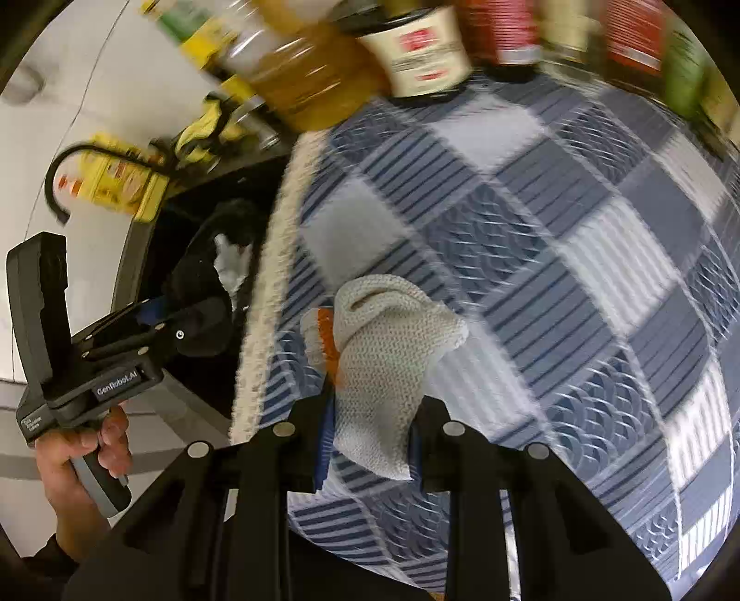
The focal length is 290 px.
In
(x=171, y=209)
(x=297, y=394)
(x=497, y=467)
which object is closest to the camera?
(x=497, y=467)

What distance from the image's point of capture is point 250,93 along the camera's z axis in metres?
0.246

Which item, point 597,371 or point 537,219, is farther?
point 537,219

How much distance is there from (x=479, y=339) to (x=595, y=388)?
0.286 ft

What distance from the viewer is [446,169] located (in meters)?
0.195

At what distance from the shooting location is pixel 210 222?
443 millimetres

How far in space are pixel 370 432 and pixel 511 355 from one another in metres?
0.112

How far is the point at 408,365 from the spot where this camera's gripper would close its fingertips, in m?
0.045

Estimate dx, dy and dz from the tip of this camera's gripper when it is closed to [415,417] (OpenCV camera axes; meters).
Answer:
(0.014, -0.003, -0.048)

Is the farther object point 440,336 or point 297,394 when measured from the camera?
point 297,394

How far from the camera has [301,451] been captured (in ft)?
0.230

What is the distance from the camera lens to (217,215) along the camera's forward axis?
43.0cm

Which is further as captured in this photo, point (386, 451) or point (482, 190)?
point (482, 190)

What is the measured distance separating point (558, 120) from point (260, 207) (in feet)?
1.391

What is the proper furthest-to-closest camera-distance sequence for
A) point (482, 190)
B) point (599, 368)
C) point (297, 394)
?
point (297, 394), point (482, 190), point (599, 368)

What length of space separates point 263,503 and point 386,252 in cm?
18.3

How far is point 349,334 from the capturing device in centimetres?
10.1

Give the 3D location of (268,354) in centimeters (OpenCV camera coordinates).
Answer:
(-8.7, 4.2, 24.1)

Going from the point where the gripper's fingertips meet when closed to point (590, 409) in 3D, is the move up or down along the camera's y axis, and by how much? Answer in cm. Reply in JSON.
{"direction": "down", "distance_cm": 2.7}

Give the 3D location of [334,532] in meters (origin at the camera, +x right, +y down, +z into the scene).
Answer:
(-0.027, 0.193, 0.185)

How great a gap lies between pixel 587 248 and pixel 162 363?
26.5 cm

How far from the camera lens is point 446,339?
9.9 centimetres

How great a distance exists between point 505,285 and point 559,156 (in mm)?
116

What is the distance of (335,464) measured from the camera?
7.74 inches

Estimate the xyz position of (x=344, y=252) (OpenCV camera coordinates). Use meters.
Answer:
(-0.017, -0.044, 0.223)

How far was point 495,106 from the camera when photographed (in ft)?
0.595

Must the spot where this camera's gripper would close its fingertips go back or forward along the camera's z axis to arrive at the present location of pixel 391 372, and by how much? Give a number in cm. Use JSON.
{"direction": "back", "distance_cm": 4.0}
